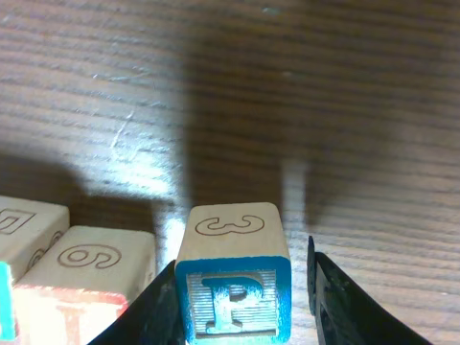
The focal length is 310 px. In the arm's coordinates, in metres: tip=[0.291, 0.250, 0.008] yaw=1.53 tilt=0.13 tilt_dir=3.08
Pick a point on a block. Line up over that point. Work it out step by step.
Block: at (232, 269)
Going straight down, the gripper lands at: (240, 285)
Offset right in the image ≈ -0.003 m
Offset up in the image ≈ 0.015 m
Image right, in the arm's axes = (cos(yaw), sin(yaw)) = (cos(1.53), sin(1.53)) = (0.041, 0.999)
Image up, in the arm's axes = (-sin(yaw), cos(yaw)) = (-0.999, 0.041)
Move = offset right · image right + offset up · image up = -0.003 · (0.041, 0.999) + 0.015 · (-0.999, 0.041) = (-0.015, -0.002) m
Target = tip + move = (0.291, 0.250) + (-0.015, -0.002) = (0.276, 0.248) m
Distance to move = √((-0.015)² + (-0.002)²) = 0.015 m
Already lined up (within 0.02 m)? 0.015 < 0.02, so yes
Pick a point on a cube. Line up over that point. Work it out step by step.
Cube: at (92, 274)
Going straight down, the gripper lands at: (240, 285)
Offset right in the image ≈ -0.041 m
Offset up in the image ≈ 0.008 m
Image right, in the arm's axes = (cos(yaw), sin(yaw)) = (cos(1.53), sin(1.53)) = (0.041, 0.999)
Image up, in the arm's axes = (-sin(yaw), cos(yaw)) = (-0.999, 0.041)
Move = offset right · image right + offset up · image up = -0.041 · (0.041, 0.999) + 0.008 · (-0.999, 0.041) = (-0.010, -0.041) m
Target = tip + move = (0.291, 0.250) + (-0.010, -0.041) = (0.281, 0.209) m
Distance to move = √((-0.010)² + (-0.041)²) = 0.042 m
Already lined up (within 0.02 m)? 0.042 ≥ 0.02, so no
